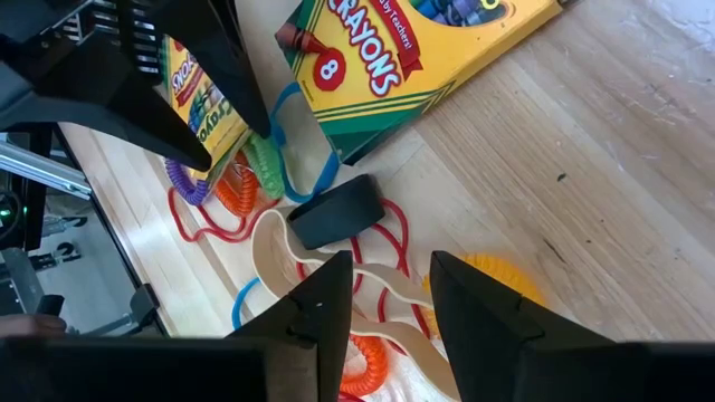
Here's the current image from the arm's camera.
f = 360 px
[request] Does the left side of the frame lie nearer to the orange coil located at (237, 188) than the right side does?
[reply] yes
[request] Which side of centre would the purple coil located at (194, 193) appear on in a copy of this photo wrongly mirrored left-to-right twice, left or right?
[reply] left
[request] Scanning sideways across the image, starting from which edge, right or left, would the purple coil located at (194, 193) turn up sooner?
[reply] left
